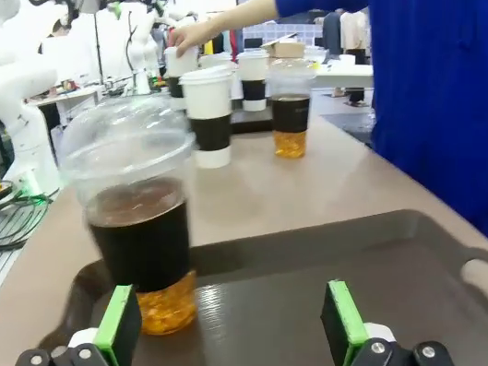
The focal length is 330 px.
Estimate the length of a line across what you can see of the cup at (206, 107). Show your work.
Physical size ≈ 17.2 cm
Opposite edges: (206, 69), (206, 168)
Size in pixels = 168 - 69 = 99 px
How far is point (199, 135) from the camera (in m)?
0.559
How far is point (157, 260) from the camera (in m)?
0.216
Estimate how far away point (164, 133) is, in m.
0.194
